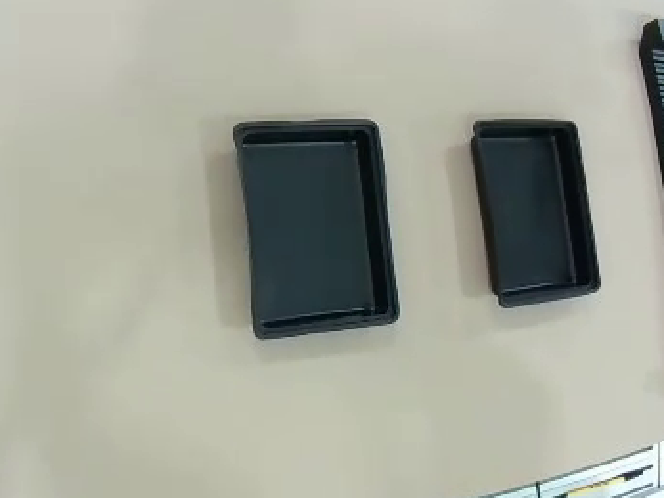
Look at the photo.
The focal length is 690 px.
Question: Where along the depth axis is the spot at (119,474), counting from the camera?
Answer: 0.561 m.

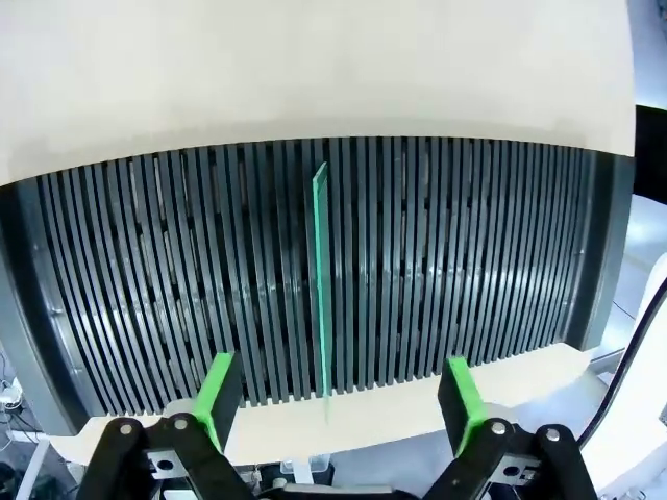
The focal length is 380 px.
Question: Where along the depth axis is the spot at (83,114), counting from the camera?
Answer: 0.182 m.

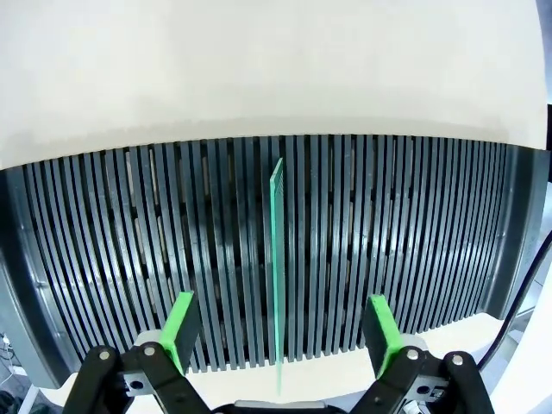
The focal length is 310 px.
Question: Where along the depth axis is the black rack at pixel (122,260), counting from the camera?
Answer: 0.191 m.

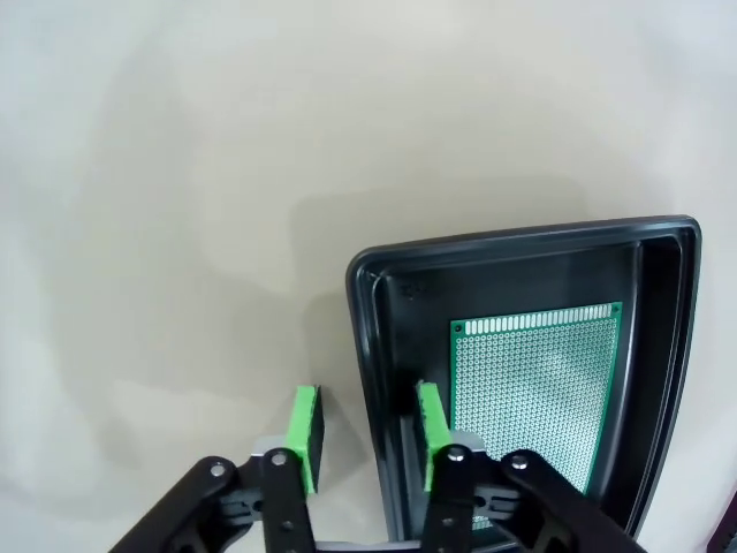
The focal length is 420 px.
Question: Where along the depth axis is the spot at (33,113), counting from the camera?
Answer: 0.126 m.

